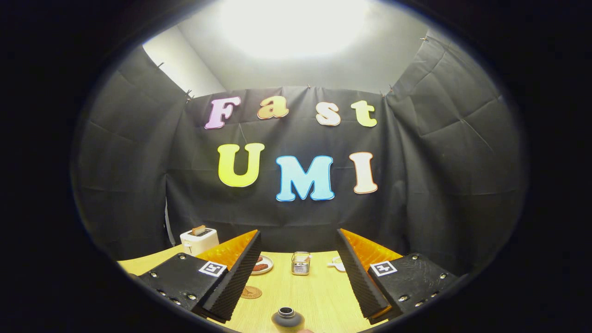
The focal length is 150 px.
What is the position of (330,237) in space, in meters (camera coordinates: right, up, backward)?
(0.181, -0.432, -0.795)

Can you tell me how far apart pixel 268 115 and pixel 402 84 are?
3.525ft

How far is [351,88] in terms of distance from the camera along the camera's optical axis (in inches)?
72.93

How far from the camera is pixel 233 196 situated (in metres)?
0.862

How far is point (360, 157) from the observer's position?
885mm

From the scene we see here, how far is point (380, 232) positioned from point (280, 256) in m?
0.621

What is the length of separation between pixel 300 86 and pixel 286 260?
135.5 centimetres

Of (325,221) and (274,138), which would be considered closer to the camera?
(325,221)

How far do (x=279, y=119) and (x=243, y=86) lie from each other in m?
2.005

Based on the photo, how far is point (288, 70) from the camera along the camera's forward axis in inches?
70.27

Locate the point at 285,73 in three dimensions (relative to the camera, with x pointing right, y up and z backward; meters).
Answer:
(-0.225, 1.747, -1.837)

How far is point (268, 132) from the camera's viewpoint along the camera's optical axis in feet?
3.089

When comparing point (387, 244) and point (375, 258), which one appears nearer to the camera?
point (375, 258)

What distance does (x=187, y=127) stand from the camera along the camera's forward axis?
3.217 feet

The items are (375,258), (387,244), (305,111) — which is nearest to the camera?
(375,258)

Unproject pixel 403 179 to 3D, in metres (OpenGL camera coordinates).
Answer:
(0.660, -0.047, -0.803)

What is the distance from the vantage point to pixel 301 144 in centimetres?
91.4

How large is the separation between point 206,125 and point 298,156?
2.630ft

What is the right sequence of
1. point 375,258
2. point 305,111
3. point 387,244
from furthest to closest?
point 305,111
point 387,244
point 375,258

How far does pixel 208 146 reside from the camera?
3.075ft

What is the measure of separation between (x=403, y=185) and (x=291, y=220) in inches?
28.80

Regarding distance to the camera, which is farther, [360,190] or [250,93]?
[250,93]

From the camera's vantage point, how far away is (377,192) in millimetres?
841
